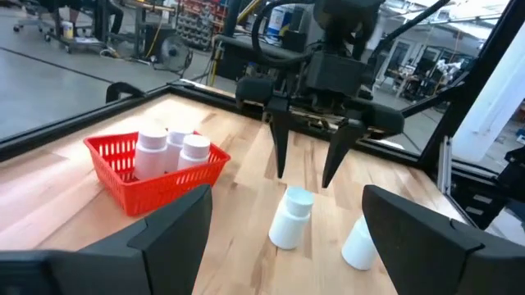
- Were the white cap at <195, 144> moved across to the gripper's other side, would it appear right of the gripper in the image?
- Yes
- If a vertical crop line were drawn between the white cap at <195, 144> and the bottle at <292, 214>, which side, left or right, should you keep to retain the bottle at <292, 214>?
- Right
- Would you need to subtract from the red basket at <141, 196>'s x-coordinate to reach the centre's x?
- No
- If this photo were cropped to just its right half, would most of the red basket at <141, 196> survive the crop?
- No
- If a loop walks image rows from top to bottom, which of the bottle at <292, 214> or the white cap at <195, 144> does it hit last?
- The bottle
